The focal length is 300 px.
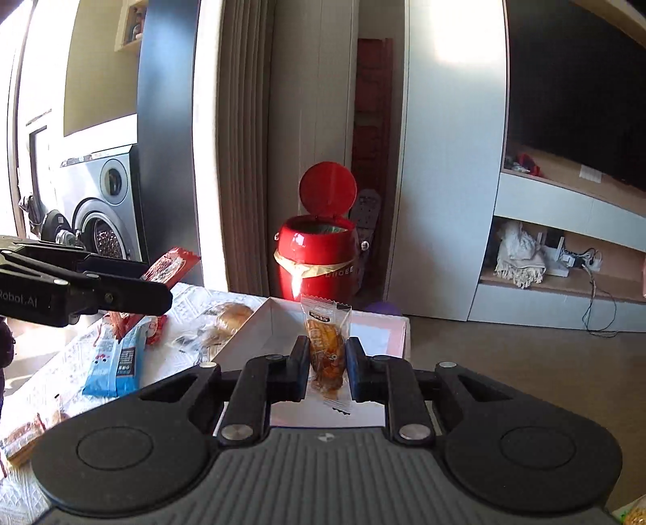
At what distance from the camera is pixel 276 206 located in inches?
45.97

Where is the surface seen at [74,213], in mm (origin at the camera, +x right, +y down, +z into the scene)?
(-1211, -288, 1057)

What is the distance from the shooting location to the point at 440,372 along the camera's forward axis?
0.08 meters

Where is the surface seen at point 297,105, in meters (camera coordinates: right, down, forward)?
(-0.109, -0.637, 1.021)

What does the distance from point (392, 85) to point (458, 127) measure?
474 millimetres

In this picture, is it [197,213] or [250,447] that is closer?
[250,447]

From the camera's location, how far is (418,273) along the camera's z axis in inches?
53.83

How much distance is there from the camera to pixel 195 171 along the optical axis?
76.2 centimetres

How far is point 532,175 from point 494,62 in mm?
530

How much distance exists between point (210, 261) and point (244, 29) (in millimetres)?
746

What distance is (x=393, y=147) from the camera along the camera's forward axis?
1.27 m

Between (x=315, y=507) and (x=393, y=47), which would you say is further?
(x=393, y=47)

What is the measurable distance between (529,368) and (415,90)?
4.304ft

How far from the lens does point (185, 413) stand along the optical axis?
0.06 meters

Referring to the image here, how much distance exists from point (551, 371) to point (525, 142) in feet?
3.52

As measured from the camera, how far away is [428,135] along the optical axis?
1103 mm

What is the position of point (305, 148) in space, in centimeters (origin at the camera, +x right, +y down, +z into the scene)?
(-7.7, -47.2, 108.4)

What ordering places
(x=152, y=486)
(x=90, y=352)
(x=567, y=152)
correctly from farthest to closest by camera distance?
(x=567, y=152), (x=90, y=352), (x=152, y=486)

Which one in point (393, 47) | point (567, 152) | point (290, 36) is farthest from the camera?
point (393, 47)

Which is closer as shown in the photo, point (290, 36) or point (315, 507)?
point (315, 507)

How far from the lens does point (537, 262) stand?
1.27 m

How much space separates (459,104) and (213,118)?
949 millimetres

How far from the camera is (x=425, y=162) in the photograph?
1155 millimetres
